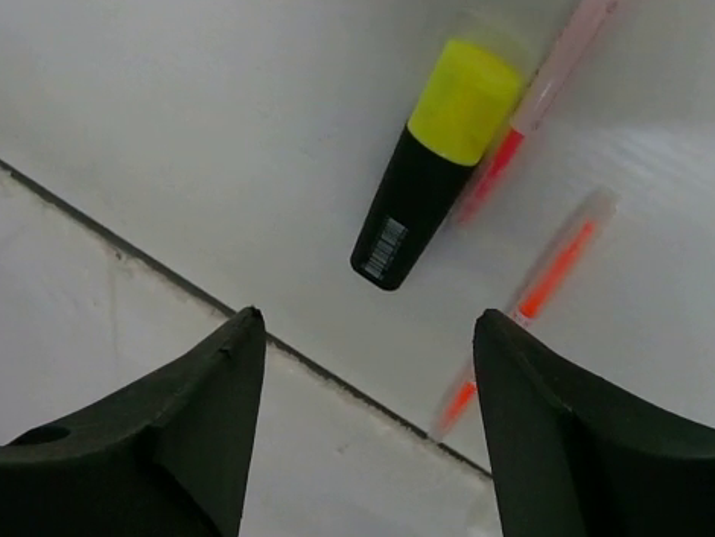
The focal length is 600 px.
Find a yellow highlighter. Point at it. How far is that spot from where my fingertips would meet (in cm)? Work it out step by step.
Where the fingertips would meet: pixel (369, 318), depth ~ 14.9 cm
Yellow highlighter: pixel (472, 90), depth ~ 17.9 cm
Forward = object depth - fingertip depth = 17.9 - 14.9 = 3.0 cm
Right of the fingertips ~ 3.0 cm
Down from the fingertips ~ -6.4 cm
Distance = sqrt(forward**2 + right**2 + down**2) = sqrt(3.0**2 + 3.0**2 + (-6.4)**2) = 7.7 cm
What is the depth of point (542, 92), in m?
0.18
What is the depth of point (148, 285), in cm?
33.5
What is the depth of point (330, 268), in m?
0.27
